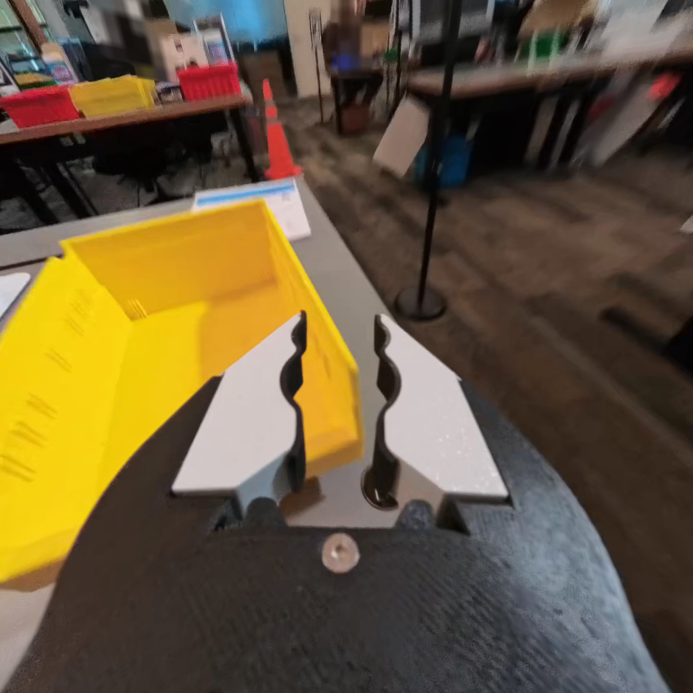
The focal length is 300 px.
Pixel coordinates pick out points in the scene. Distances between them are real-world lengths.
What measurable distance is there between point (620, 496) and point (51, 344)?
1230 millimetres

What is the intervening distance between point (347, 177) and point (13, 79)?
2.244 m

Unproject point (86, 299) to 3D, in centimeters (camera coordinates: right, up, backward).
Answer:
(-25.7, 4.7, -29.6)

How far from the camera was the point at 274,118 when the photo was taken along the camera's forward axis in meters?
2.653

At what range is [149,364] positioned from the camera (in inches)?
12.37

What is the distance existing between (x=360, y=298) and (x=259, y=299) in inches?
4.93

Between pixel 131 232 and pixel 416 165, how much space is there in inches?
104.72

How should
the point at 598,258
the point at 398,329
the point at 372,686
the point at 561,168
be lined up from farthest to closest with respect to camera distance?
the point at 561,168 > the point at 598,258 > the point at 398,329 > the point at 372,686

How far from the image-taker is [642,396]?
105.3 cm

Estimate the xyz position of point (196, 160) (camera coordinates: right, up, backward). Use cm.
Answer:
(-168.9, 209.4, -335.7)

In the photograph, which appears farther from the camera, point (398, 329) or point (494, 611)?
point (398, 329)

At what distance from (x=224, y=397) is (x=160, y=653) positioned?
53 mm

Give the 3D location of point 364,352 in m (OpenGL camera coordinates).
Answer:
(0.018, -0.006, -0.310)

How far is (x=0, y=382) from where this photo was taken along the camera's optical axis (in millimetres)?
186

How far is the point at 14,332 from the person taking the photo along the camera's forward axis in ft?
0.681

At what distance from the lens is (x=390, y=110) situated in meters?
4.437

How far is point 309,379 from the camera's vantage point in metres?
0.280

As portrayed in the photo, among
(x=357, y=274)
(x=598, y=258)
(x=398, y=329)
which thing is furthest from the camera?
(x=598, y=258)

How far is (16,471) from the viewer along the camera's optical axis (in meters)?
0.177

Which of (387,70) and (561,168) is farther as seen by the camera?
(387,70)

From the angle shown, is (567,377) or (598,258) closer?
(567,377)

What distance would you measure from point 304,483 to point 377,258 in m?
1.675

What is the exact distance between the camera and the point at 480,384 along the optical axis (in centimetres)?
113.2
